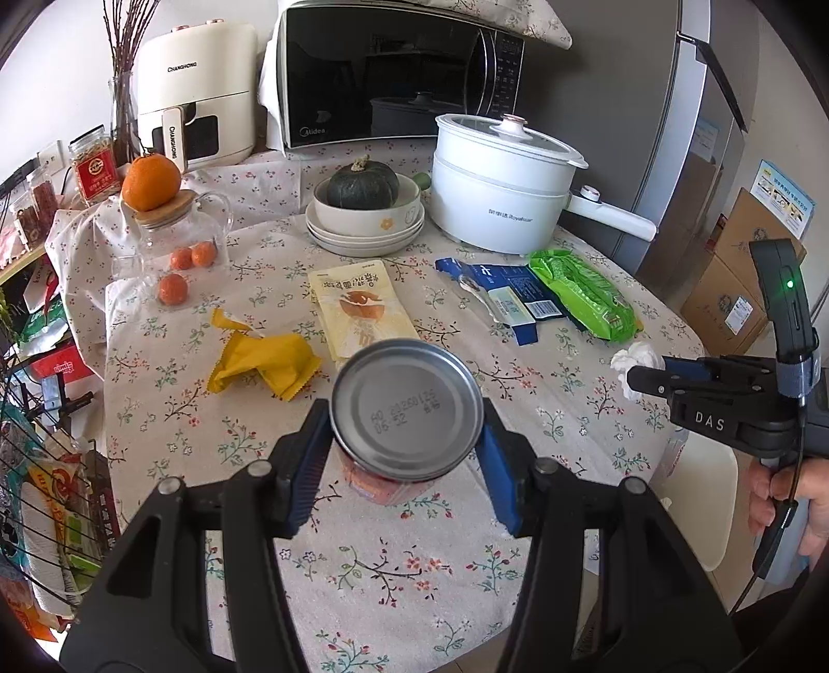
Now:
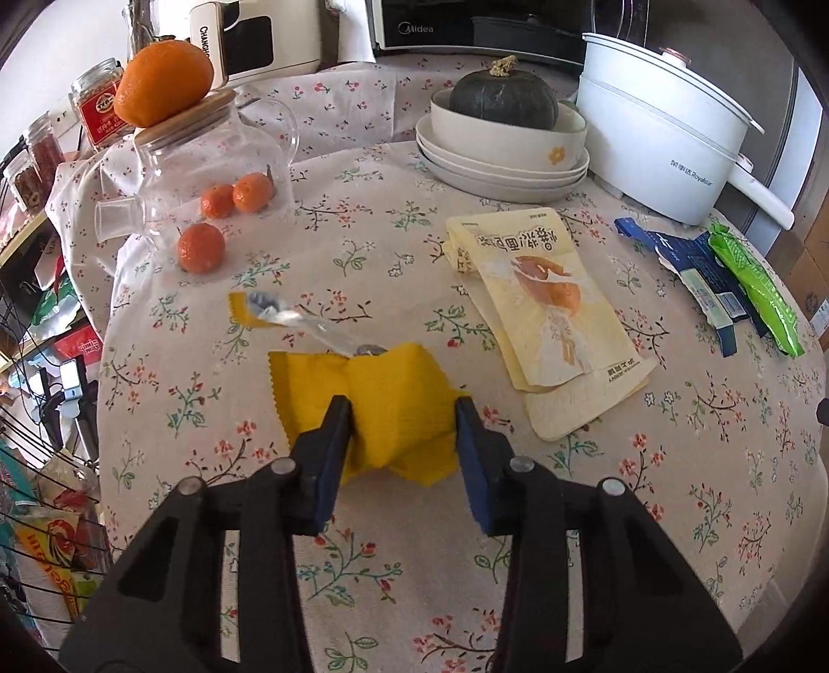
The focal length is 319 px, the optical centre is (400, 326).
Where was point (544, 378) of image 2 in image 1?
[344, 353]
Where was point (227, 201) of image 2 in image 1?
[187, 259]
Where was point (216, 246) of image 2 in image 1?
[183, 288]
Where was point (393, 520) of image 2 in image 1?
[265, 420]
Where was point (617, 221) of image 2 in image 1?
[437, 262]
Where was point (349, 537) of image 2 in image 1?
[244, 429]
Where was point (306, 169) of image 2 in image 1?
[238, 237]
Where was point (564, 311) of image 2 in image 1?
[371, 320]
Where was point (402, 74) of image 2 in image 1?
[305, 164]
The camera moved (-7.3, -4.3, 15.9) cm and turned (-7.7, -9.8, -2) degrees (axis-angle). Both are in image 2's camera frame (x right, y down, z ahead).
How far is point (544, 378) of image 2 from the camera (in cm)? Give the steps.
Match in image 1: (344, 353)
Lens distortion: too large to triangulate
Depth: about 15.0 cm
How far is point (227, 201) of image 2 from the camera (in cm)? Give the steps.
Match in image 1: (187, 259)
Lens distortion: too large to triangulate
Depth: about 25.1 cm
